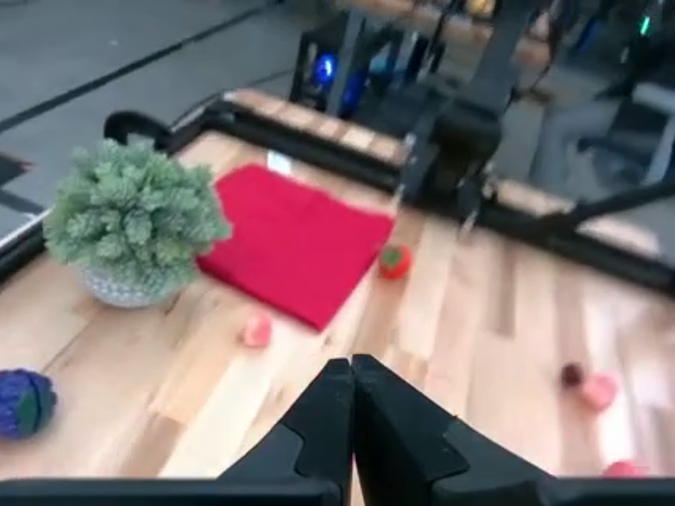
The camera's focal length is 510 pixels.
The gap between the jaw tips and the pink toy fruit at (255, 337) is about 0.37 m.
